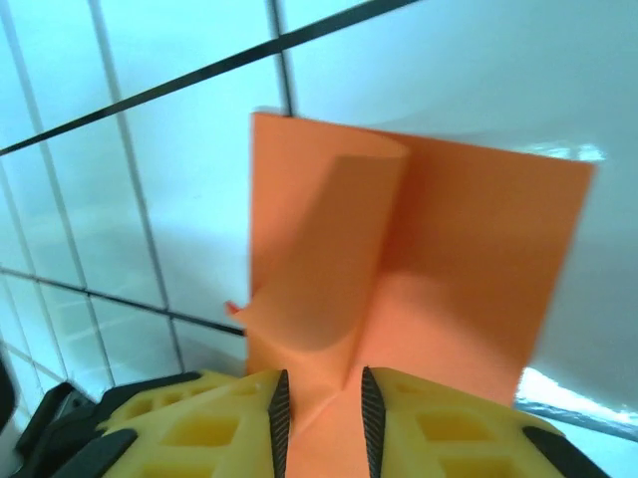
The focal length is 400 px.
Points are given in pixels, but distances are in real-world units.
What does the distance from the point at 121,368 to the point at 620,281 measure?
0.273 meters

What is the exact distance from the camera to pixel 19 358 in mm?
438

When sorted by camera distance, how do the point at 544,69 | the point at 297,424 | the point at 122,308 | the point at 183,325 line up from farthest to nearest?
the point at 122,308 → the point at 183,325 → the point at 297,424 → the point at 544,69

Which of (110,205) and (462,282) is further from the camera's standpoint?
(110,205)

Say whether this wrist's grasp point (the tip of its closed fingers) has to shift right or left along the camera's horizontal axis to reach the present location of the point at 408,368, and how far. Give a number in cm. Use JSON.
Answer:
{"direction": "right", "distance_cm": 2.4}

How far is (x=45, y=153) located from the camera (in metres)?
0.238

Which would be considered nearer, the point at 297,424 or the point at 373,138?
the point at 373,138

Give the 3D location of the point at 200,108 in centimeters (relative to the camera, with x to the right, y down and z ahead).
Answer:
(-4.2, -4.9, 14.1)

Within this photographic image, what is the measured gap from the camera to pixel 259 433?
6.3cm

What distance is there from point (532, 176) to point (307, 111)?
6.2 cm

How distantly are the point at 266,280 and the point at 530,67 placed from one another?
103 mm

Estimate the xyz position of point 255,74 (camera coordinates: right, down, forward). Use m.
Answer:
(-0.019, -0.052, 0.121)

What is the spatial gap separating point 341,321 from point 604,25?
95 mm

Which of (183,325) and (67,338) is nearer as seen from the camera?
(183,325)

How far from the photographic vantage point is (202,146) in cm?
14.6

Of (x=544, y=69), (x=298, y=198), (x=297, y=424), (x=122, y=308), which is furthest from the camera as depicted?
(x=122, y=308)

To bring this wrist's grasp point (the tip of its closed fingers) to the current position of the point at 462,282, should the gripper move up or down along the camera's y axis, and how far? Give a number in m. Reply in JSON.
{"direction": "up", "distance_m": 0.025}

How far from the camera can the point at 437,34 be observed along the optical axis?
0.087m

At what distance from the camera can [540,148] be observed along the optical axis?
0.081 m

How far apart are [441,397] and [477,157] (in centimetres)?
5.2

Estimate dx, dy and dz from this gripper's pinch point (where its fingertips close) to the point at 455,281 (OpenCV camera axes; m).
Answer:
(0.033, -0.025, 0.007)

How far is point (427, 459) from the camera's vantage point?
0.056m

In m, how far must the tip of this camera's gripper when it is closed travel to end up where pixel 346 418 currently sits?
0.053

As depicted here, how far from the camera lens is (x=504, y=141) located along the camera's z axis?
8.5 centimetres

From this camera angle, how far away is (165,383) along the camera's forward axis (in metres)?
0.162

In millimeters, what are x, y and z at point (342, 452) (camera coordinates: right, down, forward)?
(9, 77, 143)

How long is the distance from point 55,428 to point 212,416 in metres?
0.122
